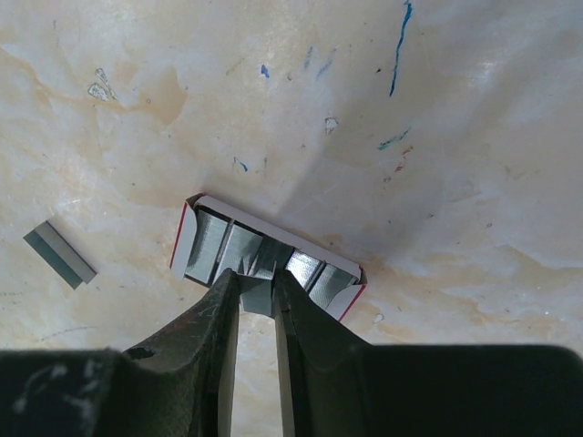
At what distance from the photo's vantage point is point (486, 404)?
0.105ft

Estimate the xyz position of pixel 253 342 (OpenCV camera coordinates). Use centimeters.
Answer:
(-1.9, 6.2, 19.5)

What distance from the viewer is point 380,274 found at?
0.498 feet

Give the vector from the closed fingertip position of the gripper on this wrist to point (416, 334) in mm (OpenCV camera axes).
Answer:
(64, 26, 16)

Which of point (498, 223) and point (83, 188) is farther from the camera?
point (83, 188)

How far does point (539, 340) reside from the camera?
0.494ft

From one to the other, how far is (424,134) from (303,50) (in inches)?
1.70

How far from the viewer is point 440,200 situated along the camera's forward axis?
12.9 cm

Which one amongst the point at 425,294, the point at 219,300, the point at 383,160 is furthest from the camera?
the point at 425,294

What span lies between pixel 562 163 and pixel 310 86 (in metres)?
0.07

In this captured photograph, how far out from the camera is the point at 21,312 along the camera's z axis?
239 mm

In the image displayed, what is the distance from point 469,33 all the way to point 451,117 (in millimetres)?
22

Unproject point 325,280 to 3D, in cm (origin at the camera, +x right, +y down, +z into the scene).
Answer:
(1.3, 2.3, 14.8)

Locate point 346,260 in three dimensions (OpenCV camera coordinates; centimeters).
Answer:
(2.0, 1.6, 14.8)

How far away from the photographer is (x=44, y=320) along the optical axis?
237 millimetres

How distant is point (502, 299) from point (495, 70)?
81 millimetres

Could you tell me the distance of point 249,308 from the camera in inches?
6.57

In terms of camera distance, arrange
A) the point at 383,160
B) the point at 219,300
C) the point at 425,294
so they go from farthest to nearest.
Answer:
the point at 425,294 > the point at 383,160 > the point at 219,300

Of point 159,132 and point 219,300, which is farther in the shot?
point 159,132

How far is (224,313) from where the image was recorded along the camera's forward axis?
0.322 ft

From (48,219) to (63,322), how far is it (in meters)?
0.08

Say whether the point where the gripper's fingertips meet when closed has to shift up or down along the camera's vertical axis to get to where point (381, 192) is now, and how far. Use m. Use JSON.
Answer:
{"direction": "up", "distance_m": 0.030}

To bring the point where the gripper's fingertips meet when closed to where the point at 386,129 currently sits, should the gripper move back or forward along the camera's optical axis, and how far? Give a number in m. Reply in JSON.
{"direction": "back", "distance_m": 0.028}

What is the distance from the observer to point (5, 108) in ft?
0.50

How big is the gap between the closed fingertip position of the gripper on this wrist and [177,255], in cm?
3.6

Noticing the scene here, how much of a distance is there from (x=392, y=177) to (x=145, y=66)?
89 millimetres
